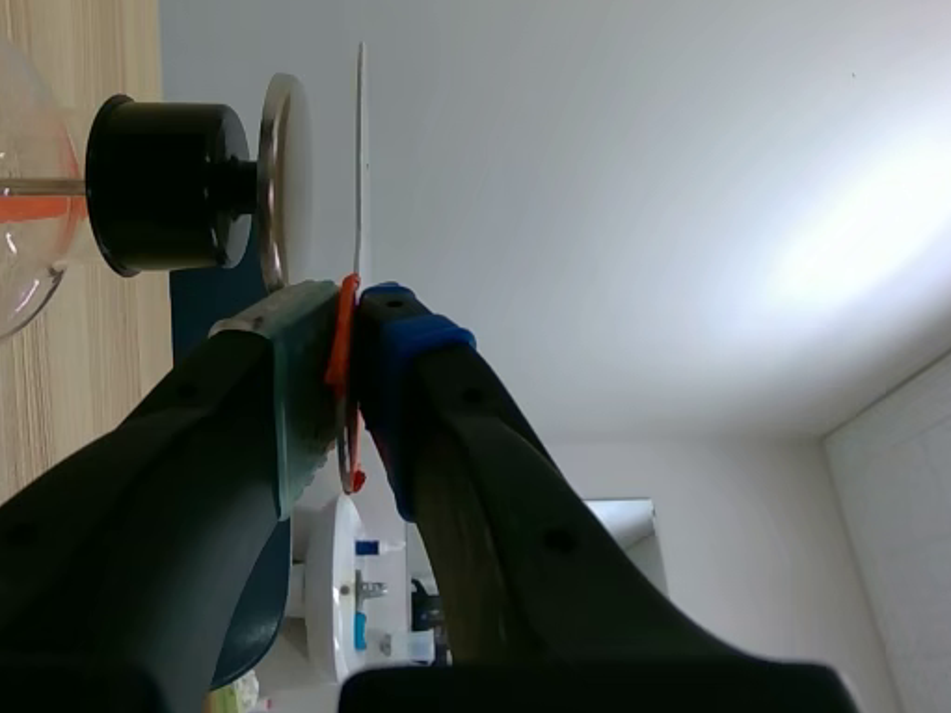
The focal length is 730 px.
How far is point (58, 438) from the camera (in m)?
0.37
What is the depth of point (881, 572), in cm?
240.8
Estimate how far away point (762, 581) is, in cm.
254.2
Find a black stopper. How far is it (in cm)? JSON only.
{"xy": [172, 175], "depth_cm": 14.7}
